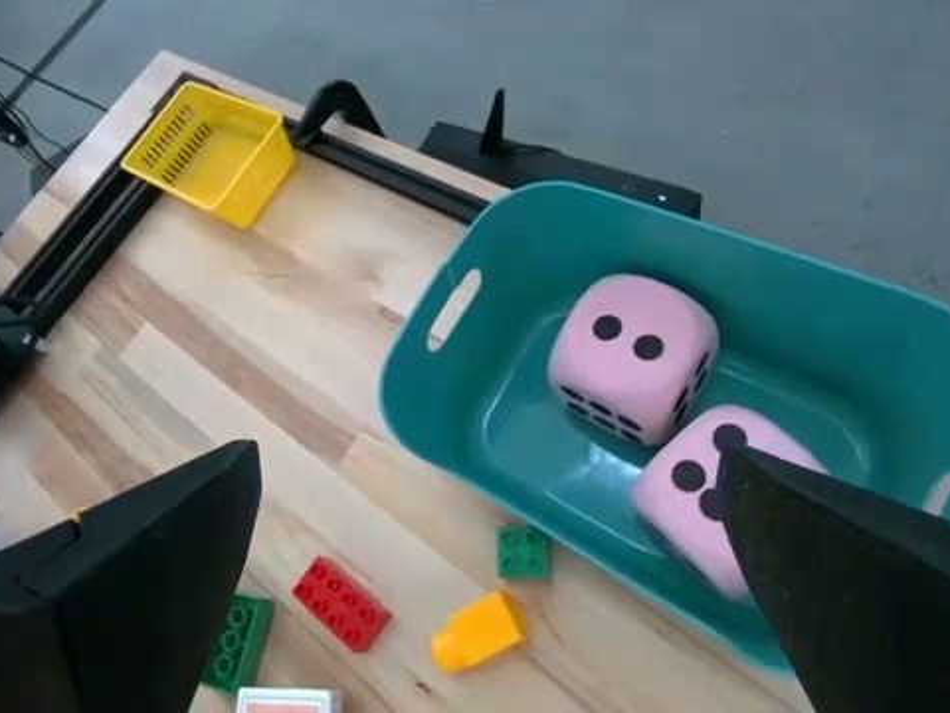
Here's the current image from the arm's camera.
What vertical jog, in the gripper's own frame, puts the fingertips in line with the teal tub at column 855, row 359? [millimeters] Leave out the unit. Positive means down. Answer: 70
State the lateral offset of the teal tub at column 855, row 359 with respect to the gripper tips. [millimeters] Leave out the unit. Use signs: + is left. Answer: -226
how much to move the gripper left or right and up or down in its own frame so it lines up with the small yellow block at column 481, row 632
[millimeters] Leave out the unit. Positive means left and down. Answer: [-20, 237]
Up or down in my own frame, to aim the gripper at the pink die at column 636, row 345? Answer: down
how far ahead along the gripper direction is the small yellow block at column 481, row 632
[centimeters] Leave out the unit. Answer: 21.1
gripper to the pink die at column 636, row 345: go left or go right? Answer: right
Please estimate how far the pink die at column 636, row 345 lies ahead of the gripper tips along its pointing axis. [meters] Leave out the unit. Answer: 0.258
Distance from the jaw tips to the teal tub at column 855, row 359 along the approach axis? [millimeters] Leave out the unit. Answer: 239
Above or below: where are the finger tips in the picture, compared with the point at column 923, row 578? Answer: above
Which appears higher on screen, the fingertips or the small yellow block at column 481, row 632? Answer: the fingertips
